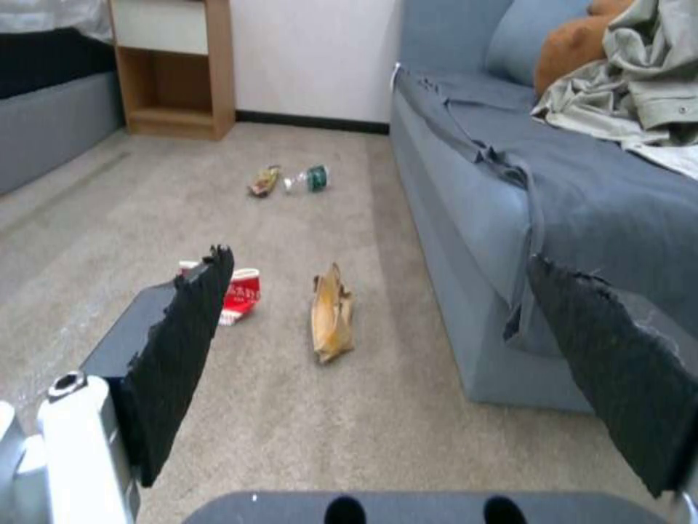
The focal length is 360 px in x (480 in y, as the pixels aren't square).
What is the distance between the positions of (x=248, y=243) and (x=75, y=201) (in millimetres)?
569

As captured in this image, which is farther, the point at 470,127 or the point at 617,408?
the point at 470,127

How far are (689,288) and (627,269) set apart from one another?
0.091 meters

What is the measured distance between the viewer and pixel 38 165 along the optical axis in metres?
1.149

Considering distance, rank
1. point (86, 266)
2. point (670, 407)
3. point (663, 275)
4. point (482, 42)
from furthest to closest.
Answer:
point (482, 42) → point (86, 266) → point (663, 275) → point (670, 407)

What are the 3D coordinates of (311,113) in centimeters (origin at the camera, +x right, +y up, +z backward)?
(-20.2, 60.4, -188.5)

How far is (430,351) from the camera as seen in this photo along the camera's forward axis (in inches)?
27.65

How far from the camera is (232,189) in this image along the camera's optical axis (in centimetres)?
121.4

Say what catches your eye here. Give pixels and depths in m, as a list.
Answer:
- red-and-white carton (239, 295): 0.721 m
- small green-labelled bottle (308, 178): 1.233 m
- tan paper scrap (331, 315): 0.676 m
- gold-brown wrapper (263, 180): 1.276 m

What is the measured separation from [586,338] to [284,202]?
1123 mm

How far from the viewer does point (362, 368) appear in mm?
655

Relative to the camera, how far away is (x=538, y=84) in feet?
3.113

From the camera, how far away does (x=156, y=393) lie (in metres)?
0.070

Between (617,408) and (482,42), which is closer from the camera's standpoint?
(617,408)

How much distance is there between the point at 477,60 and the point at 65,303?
1.625 m

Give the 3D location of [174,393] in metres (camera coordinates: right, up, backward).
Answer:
(-0.038, -0.021, -0.076)

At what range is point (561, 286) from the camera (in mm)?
102

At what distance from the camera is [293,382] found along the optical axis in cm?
61.9
